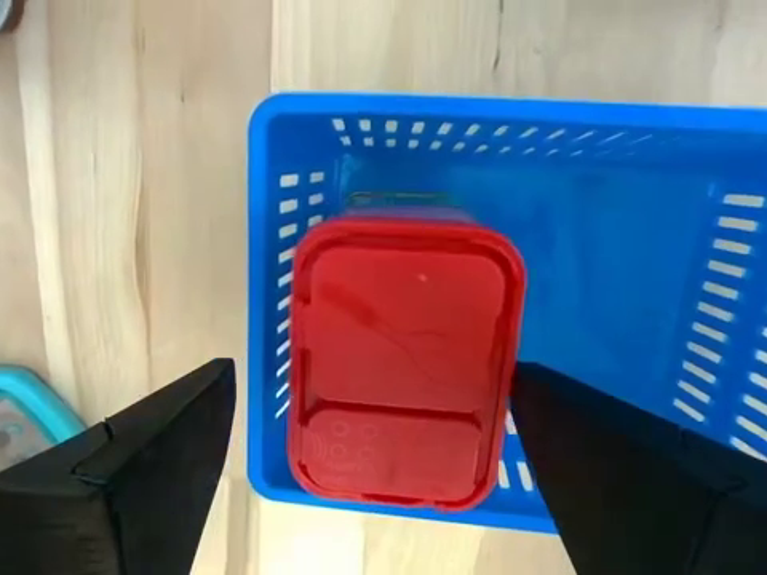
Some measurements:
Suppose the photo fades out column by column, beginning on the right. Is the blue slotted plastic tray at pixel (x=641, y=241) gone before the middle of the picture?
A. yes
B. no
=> A. yes
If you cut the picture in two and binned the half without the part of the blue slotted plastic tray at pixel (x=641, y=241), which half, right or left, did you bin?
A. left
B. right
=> A. left
